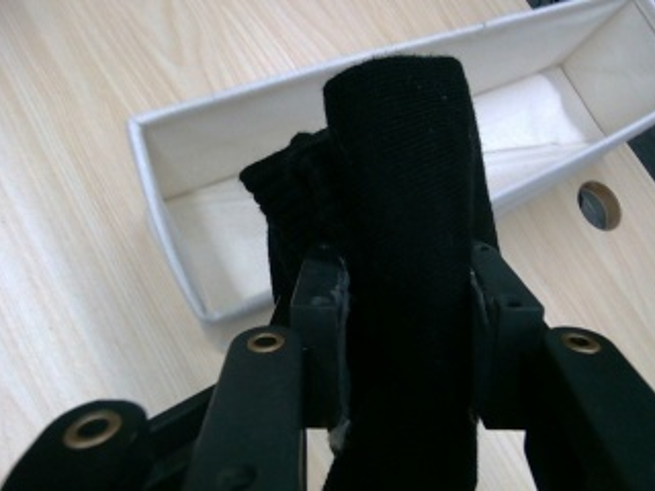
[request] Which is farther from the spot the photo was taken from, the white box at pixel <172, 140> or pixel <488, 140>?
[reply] pixel <488, 140>
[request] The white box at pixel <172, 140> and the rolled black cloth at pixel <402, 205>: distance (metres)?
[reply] 0.173 meters
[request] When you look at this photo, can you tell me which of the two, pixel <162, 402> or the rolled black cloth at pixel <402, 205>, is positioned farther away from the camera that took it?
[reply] pixel <162, 402>
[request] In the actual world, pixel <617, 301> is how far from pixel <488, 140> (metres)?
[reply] 0.177 meters
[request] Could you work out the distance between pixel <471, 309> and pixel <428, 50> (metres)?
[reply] 0.227 meters
